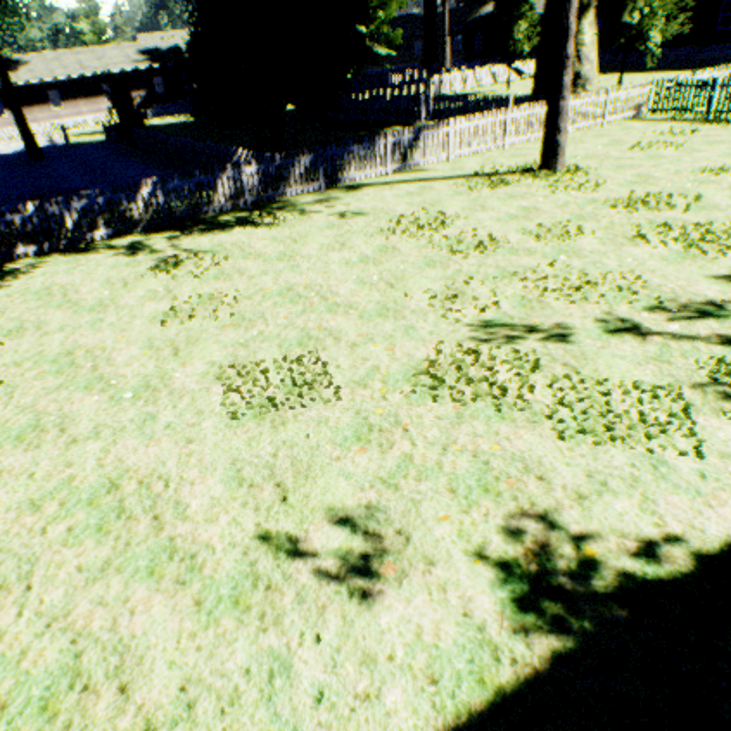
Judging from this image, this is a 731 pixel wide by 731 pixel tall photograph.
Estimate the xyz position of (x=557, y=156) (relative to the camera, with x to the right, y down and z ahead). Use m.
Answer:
(5.34, -5.84, 16.87)

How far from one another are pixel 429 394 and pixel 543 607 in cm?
310

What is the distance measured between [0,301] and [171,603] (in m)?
9.87

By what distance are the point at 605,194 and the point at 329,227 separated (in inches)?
266

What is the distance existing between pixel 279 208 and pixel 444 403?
1153 centimetres

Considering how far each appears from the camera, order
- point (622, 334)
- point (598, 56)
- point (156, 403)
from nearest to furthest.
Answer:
point (156, 403)
point (622, 334)
point (598, 56)

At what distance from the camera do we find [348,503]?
5.21 metres

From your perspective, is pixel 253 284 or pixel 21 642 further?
pixel 253 284

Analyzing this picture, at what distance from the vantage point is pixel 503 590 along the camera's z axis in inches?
168

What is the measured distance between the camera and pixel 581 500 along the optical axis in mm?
5109

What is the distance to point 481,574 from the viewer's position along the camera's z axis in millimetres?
4407

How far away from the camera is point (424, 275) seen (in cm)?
1052

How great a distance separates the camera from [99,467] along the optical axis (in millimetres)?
5928

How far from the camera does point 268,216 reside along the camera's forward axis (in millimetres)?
15556

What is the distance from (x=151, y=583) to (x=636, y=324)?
7.10 metres

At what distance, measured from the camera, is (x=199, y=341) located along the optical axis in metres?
8.72

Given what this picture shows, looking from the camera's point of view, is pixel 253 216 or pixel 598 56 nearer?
pixel 253 216

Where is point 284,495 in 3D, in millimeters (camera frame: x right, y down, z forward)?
(-826, 1308, 5365)

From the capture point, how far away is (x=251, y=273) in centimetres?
1143

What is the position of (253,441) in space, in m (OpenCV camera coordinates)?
(-1.31, 0.89, 6.20)

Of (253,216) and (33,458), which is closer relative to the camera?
(33,458)

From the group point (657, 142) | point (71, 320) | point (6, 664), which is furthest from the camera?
point (657, 142)

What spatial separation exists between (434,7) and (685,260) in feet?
214
